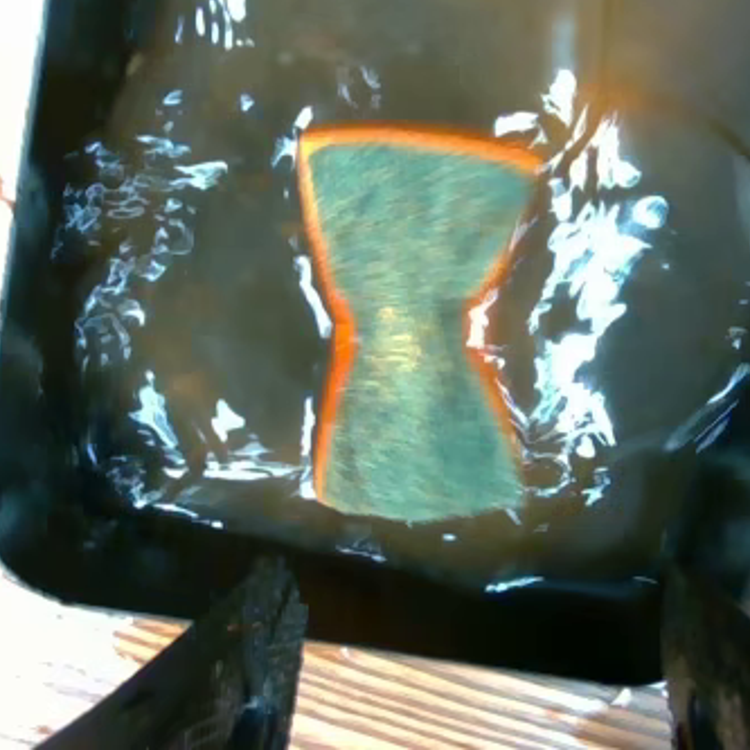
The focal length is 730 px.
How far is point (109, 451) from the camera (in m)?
0.19
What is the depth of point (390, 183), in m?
0.16
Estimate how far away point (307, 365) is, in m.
0.19
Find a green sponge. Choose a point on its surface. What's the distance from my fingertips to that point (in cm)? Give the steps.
Where the fingertips would meet: at (473, 605), depth ≈ 9.5 cm
Green sponge: at (413, 194), depth ≈ 16.2 cm
Ahead = object depth − fingertip depth = 16.2 − 9.5 = 6.7 cm
Right of the fingertips ≈ -1.4 cm
Down from the fingertips ≈ -6.7 cm
Straight-line distance = √(ahead² + right² + down²) = √(6.7² + (-1.4)² + (-6.7)²) = 9.6 cm
